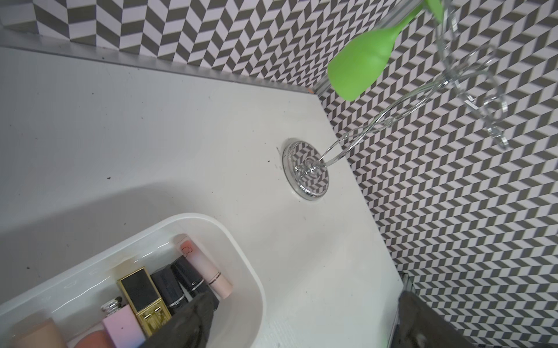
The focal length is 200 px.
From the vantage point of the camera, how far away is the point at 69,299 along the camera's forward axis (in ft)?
0.587

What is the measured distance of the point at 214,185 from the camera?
0.328 m

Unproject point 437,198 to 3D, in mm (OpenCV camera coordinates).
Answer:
(449, 32, 622)

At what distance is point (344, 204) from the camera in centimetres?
58.7

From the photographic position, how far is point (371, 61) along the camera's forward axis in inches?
12.77

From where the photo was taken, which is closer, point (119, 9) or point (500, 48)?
point (119, 9)

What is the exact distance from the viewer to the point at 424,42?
1.755 ft

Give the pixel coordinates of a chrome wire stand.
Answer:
(307,170)

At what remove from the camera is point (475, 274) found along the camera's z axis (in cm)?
62.0

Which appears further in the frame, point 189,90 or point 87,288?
point 189,90

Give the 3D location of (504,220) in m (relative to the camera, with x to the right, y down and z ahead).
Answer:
(0.577, 0.083, 0.539)

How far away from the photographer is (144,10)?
10.58 inches

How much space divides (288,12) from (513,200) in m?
0.702

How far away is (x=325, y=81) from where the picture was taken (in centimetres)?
66.6

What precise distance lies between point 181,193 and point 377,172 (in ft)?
2.071

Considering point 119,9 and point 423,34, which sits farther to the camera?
point 423,34

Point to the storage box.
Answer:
[241,249]

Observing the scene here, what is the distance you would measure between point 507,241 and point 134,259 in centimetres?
84.6

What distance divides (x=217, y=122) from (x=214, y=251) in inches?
9.08

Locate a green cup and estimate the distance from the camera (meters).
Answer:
(359, 70), 0.337 meters
